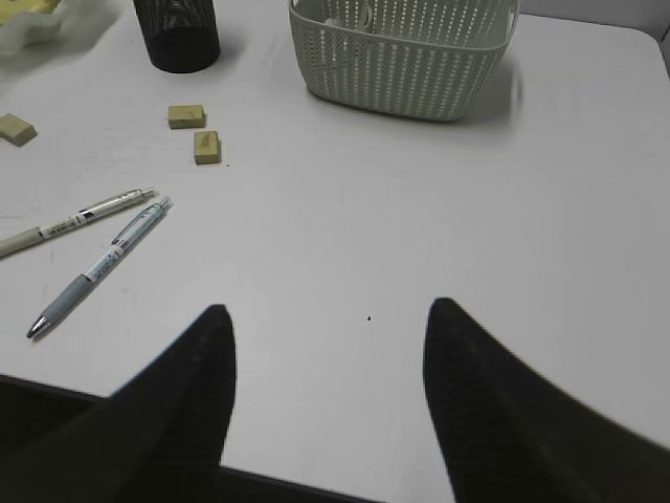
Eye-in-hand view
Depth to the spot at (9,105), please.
50.5 cm
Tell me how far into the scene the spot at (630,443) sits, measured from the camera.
6.7 cm
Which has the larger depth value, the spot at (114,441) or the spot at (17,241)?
The spot at (17,241)
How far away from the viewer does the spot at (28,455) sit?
6.4 cm
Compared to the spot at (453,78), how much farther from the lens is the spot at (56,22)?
8.7 cm
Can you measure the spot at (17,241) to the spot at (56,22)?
27.4 cm
